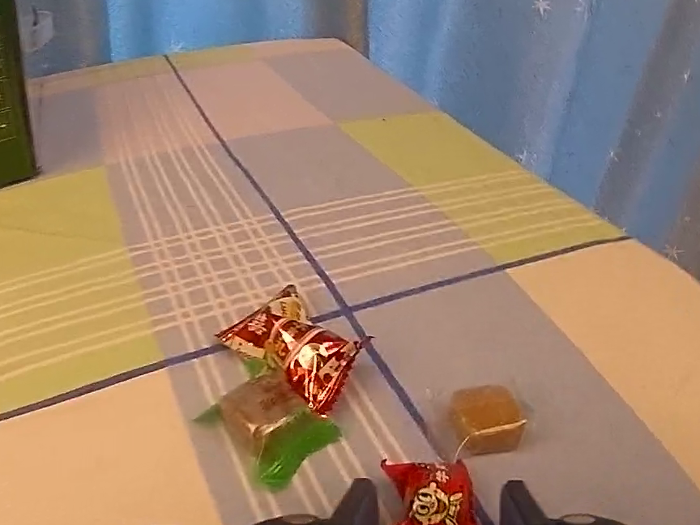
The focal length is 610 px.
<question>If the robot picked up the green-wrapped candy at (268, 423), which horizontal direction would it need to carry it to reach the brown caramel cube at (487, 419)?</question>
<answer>right</answer>
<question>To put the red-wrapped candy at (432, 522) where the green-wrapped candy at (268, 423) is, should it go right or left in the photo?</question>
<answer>left</answer>
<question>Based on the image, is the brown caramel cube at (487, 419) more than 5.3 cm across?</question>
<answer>no</answer>
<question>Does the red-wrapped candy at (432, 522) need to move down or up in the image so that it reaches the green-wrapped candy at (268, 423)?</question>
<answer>up</answer>
